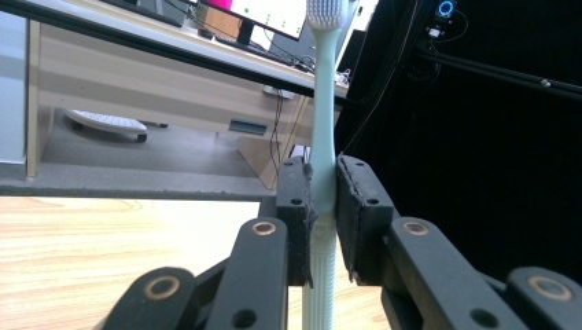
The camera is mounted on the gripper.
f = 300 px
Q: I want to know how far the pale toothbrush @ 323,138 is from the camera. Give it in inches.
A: From the viewpoint of this photo, the pale toothbrush @ 323,138 is 4.1in away.
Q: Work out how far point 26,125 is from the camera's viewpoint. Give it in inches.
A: The z-distance from the camera to point 26,125 is 44.4in.
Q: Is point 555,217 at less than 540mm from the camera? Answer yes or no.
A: No.
